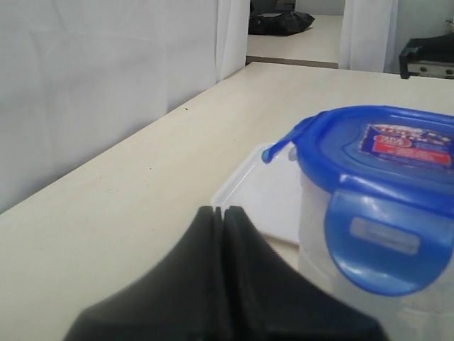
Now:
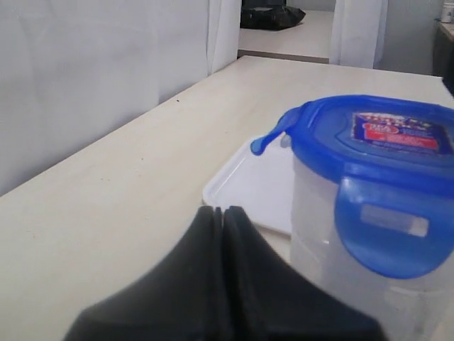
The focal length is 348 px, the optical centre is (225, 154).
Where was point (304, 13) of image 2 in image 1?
[313, 18]
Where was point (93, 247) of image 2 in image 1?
[101, 259]
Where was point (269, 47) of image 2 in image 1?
[278, 53]
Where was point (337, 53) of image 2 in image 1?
[346, 57]
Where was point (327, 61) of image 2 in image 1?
[336, 66]
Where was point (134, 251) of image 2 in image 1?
[142, 264]
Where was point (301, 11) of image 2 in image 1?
[309, 16]
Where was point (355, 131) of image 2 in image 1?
[363, 143]
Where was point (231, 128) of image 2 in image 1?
[240, 136]
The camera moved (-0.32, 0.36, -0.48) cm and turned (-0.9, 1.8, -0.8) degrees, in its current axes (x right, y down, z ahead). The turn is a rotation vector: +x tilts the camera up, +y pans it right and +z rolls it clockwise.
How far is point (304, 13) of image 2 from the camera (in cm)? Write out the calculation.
Match in image 1: (313, 18)
Lens distortion: small
Without the rotation = (313, 18) rotated by (0.9, -1.8, 0.8) degrees = (304, 14)
Parallax in y = 14 - 13 = 1 px, too small to triangulate
Depth ≈ 166.8 cm
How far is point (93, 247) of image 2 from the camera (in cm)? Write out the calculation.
Match in image 1: (101, 259)
Lens distortion: small
Without the rotation = (101, 259) rotated by (0.9, -1.8, 0.8) degrees = (88, 252)
Parallax in x = 88 - 93 = -5 px, too small to triangulate
Depth ≈ 32.6 cm
